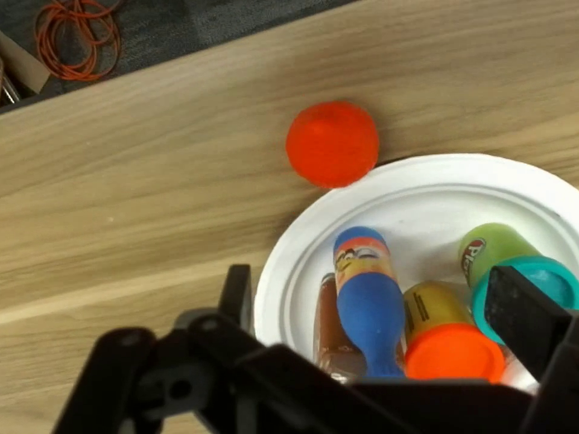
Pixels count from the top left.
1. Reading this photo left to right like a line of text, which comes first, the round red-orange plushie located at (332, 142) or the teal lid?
the round red-orange plushie
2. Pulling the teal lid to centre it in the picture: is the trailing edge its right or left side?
right
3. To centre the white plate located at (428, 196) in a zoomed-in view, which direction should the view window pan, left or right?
right
